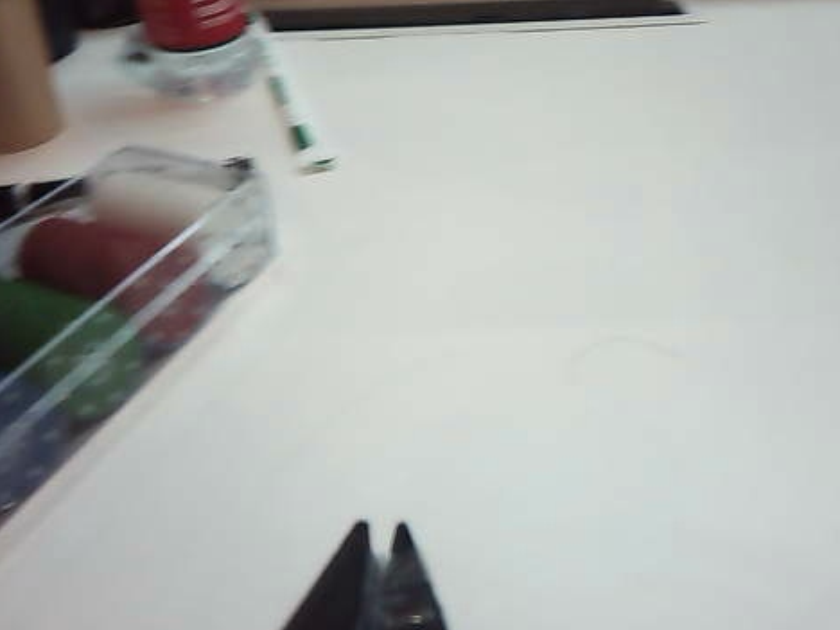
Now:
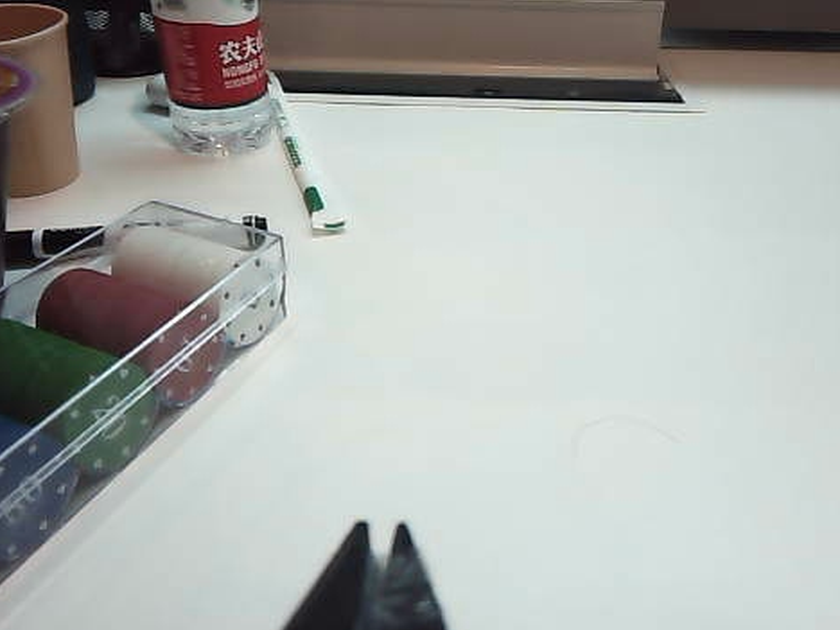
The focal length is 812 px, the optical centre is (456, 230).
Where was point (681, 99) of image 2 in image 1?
[681, 11]
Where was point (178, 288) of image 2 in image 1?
[155, 232]
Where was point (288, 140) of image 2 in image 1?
[272, 80]
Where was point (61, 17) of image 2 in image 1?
out of view
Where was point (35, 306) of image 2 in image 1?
[12, 257]
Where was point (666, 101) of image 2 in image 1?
[666, 14]
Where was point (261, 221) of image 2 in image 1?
[245, 162]
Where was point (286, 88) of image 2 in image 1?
[273, 28]
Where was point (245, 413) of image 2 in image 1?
[235, 353]
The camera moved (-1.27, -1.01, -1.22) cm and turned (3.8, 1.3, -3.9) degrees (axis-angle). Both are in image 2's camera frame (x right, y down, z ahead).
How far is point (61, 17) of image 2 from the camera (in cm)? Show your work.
Match in image 1: out of view, so can't triangulate
Depth by eye ≈ 46.0 cm
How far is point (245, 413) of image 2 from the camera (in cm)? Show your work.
Match in image 1: (235, 353)
Lens distortion: small
Corrected for the turn = (235, 353) rotated by (-3.8, -1.3, 3.9) degrees = (202, 393)
Parallax in x = 202 − 245 = -43 px
Pixels from centre = 202 − 456 = -254 px
Depth = (focal length × move right − pixels from centre × move ahead) / parallax = (812 × (-1.27) − (-254) × (-1.22)) / (-43) = (-1031.24 − 309.88) / (-43) = -1341.12 / (-43) = 31.2 cm
